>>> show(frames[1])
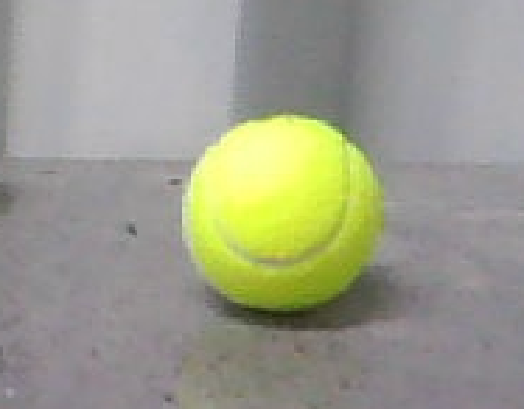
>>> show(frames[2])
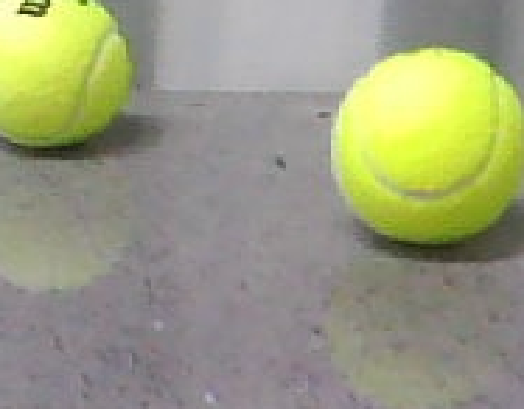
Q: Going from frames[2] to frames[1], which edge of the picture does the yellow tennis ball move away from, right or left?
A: right
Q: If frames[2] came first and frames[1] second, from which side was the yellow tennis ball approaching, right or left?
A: right
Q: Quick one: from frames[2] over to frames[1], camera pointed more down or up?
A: up
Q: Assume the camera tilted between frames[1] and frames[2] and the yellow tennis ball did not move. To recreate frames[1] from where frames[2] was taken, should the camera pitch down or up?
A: up
